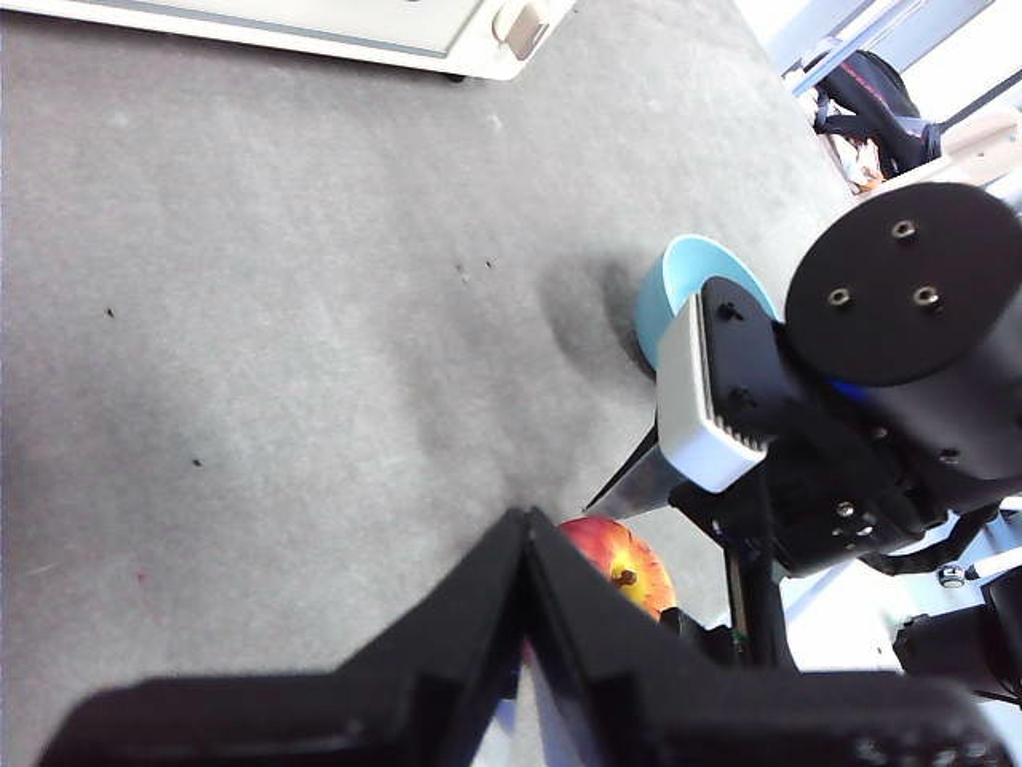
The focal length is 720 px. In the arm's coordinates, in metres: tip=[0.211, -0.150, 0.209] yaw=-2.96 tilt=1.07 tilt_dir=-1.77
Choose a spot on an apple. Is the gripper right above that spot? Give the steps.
Apple: at (626, 560)
Where the gripper would land: (218, 729)
Offset right in the picture ≈ 0.140 m
Offset up in the picture ≈ 0.069 m
Picture right, in the arm's axes = (cos(yaw), sin(yaw)) = (cos(-2.96), sin(-2.96)) = (-0.984, -0.181)
Picture up, in the arm's axes = (-sin(yaw), cos(yaw)) = (0.181, -0.984)
Move = offset right * picture right + offset up * picture up = 0.140 * (-0.984, -0.181) + 0.069 * (0.181, -0.984) = (-0.125, -0.093) m
Target = tip + move = (0.211, -0.150) + (-0.125, -0.093) = (0.086, -0.243) m
Length of the move = sqrt((-0.125)^2 + (-0.093)^2) = 0.156 m
Lined up (within 0.02 m)? 0.156 >= 0.02, so no
